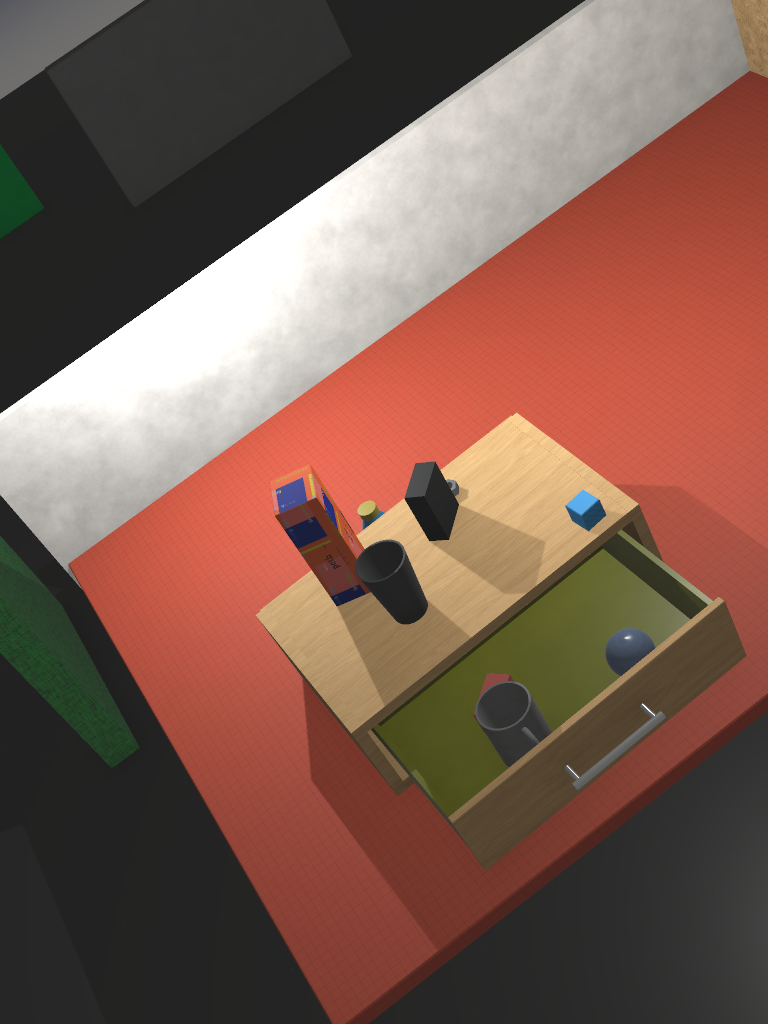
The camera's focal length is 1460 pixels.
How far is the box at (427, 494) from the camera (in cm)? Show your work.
True size ~ 10.8 cm
Opposite edges: (413, 469), (450, 534)
Size in pixels = sqrt((450 - 413)**2 + (534 - 469)**2) = 75 px
Depth = focal length * true size / size in pixels = 1460 * 10.8 / 75 = 210.2 cm
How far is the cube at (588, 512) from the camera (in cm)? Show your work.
True size ~ 4.6 cm
Opposite edges: (574, 497), (597, 522)
Size in pixels = sqrt((597 - 574)**2 + (522 - 497)**2) = 34 px
Depth = focal length * true size / size in pixels = 1460 * 4.6 / 34 = 197.5 cm
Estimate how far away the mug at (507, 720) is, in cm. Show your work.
True size ~ 7.3 cm
Opposite edges: (487, 734), (535, 704)
Size in pixels = sqrt((535 - 487)**2 + (734 - 704)**2) = 57 px
Depth = focal length * true size / size in pixels = 1460 * 7.3 / 57 = 187.0 cm
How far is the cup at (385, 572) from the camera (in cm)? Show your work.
True size ~ 11.8 cm
Opposite edges: (373, 544), (407, 623)
Size in pixels = sqrt((407 - 373)**2 + (623 - 544)**2) = 86 px
Depth = focal length * true size / size in pixels = 1460 * 11.8 / 86 = 200.3 cm
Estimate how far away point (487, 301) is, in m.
2.68
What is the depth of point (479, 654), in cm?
209.8
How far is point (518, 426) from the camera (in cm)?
217.7
